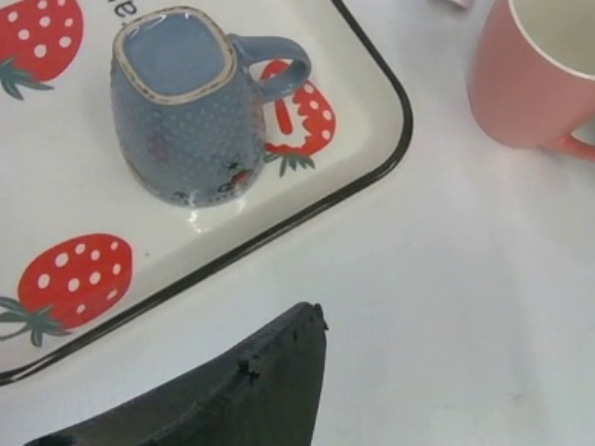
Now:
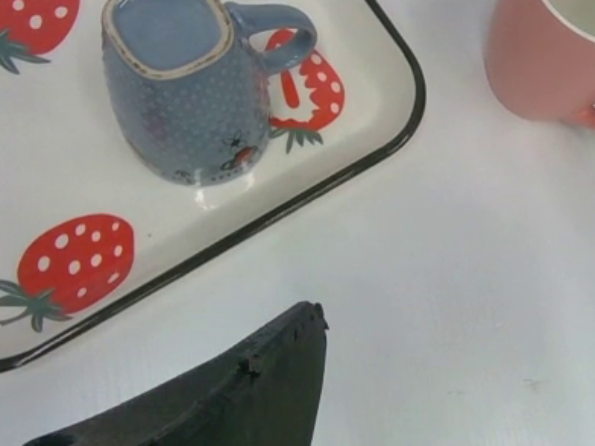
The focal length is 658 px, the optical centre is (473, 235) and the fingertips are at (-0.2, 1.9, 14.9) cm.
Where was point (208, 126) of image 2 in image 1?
[209, 149]
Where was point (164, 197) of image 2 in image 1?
[162, 218]
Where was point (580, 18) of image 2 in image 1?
[558, 52]
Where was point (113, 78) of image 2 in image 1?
[119, 102]
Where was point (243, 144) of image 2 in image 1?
[240, 167]
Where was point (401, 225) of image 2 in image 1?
[389, 245]
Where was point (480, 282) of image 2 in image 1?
[464, 301]
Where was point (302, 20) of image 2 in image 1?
[298, 52]
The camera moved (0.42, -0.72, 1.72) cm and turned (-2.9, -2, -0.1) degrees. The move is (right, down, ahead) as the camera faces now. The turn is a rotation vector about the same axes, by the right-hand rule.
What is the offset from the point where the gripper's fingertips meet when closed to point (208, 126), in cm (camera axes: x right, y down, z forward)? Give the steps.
Same point in image 1: (209, 149)
Lens distortion: small
Corrected for the turn = (209, 149) rotated by (2.9, 2, 0.1) degrees = (234, 116)
Disparity in x = 234 - 208 = 26 px
Pixels from centre = 234 - 473 = -239 px
Depth = (focal length * move right - pixels from centre * move ahead) / disparity = (658 * 0.42 - (-239) * 1.72) / 26 = (276.36 - (-411.08)) / 26 = 687.44 / 26 = 26.4 cm
Right of the camera = (x - centre x) * depth / focal length = (208 - 473) * 26.4 / 658 = -10.6 cm
Down from the camera = (y - centre y) * depth / focal length = (126 - 235) * 26.4 / 658 = -4.4 cm
Offset = (right, down, depth) - fingertips = (-10.6, -4.4, 26.4) - (-0.2, 1.9, 14.9) = (-10.4, -6.3, 11.5) cm
Between the fingers? no
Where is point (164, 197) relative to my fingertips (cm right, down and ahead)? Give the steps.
Same point in image 1: (162, 218)
Lens distortion: small
Corrected for the turn = (162, 218) rotated by (2.9, 2, 0.1) degrees = (189, 185)
Disparity in x = 189 - 164 = 25 px
Pixels from centre = 189 - 473 = -284 px
Depth = (focal length * move right - pixels from centre * move ahead) / disparity = (658 * 0.42 - (-284) * 1.72) / 25 = (276.36 - (-488.48)) / 25 = 764.84 / 25 = 30.6 cm
Right of the camera = (x - centre x) * depth / focal length = (164 - 473) * 30.6 / 658 = -14.4 cm
Down from the camera = (y - centre y) * depth / focal length = (197 - 235) * 30.6 / 658 = -1.8 cm
Offset = (right, down, depth) - fingertips = (-14.4, -1.8, 30.6) - (-0.2, 1.9, 14.9) = (-14.2, -3.7, 15.7) cm
Between the fingers? no
